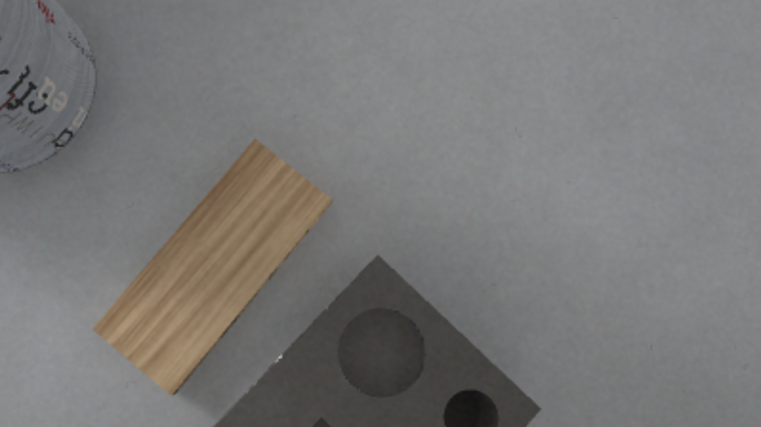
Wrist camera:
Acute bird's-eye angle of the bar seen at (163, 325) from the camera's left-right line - 52°
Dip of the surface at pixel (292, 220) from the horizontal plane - 0°
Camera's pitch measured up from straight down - 13°
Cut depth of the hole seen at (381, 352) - 4 mm
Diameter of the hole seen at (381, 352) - 26 mm
